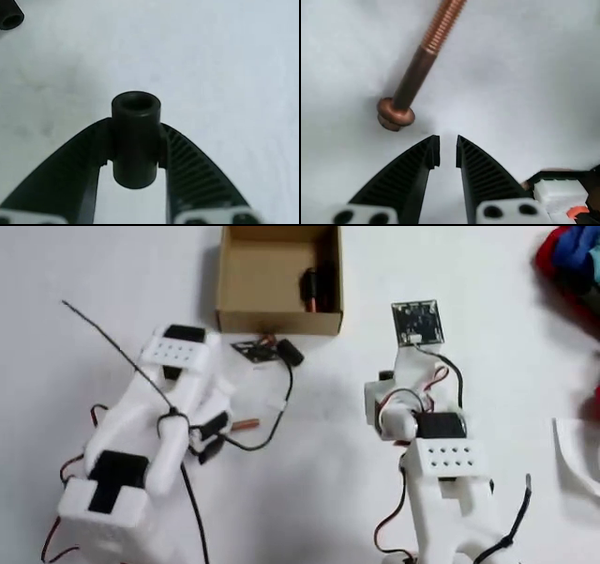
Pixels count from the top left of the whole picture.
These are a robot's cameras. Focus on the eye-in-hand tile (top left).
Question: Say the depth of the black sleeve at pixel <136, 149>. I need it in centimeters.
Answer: 12.3 cm

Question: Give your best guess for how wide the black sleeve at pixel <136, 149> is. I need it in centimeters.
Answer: 2.1 cm

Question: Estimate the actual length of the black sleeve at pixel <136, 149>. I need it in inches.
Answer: 1.7 in

